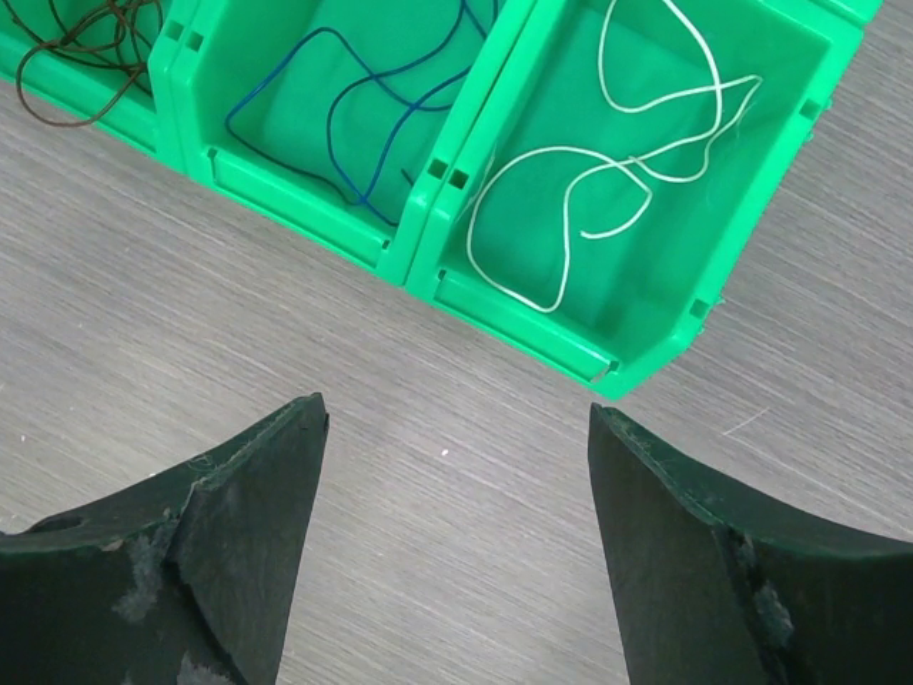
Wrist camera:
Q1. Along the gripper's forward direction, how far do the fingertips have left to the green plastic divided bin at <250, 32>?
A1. The green plastic divided bin at <250, 32>: 20.1 cm.

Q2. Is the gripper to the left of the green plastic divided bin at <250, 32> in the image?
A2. no

